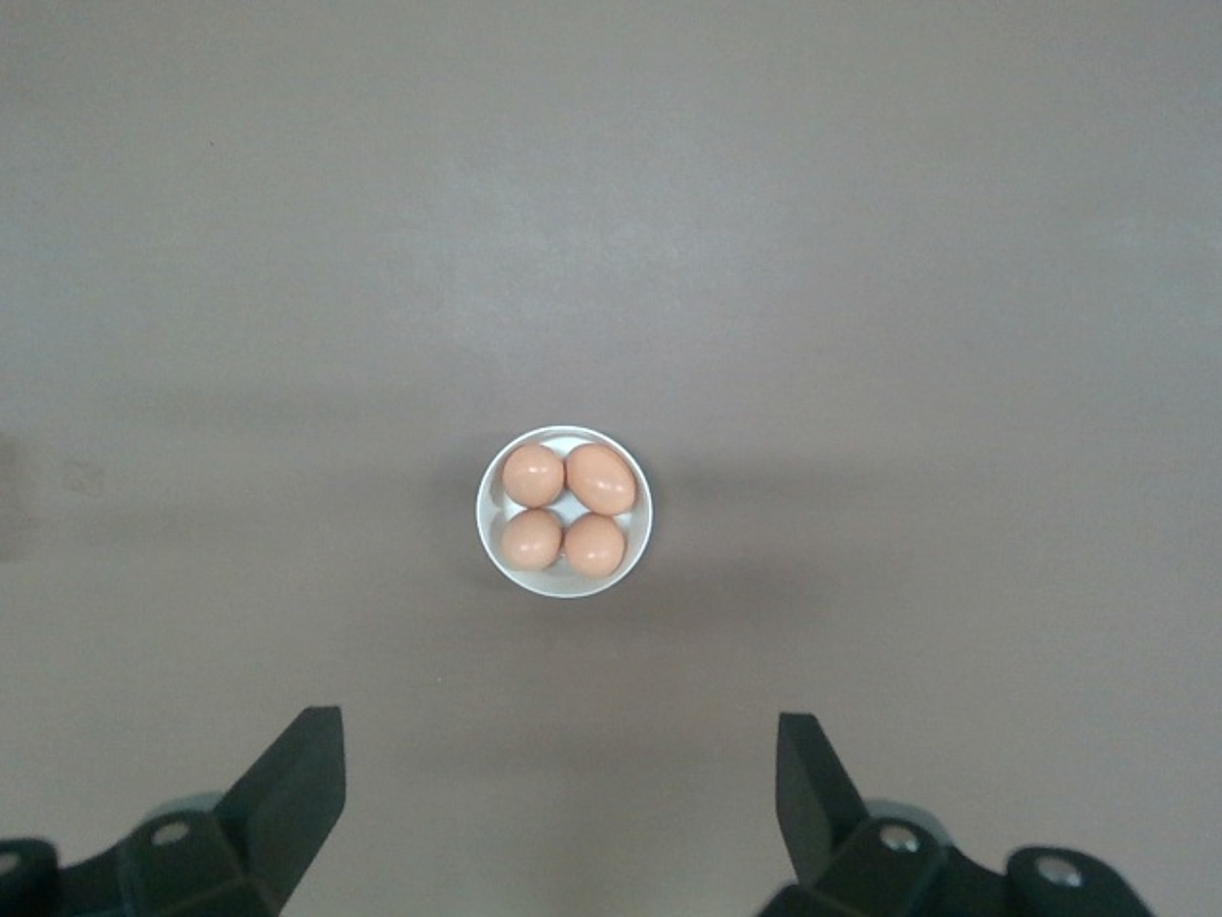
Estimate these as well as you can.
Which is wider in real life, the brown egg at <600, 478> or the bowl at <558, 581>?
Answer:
the bowl
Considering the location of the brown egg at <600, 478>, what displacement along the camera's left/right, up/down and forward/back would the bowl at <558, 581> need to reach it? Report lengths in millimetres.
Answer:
right 30 mm, then up 72 mm, then back 14 mm
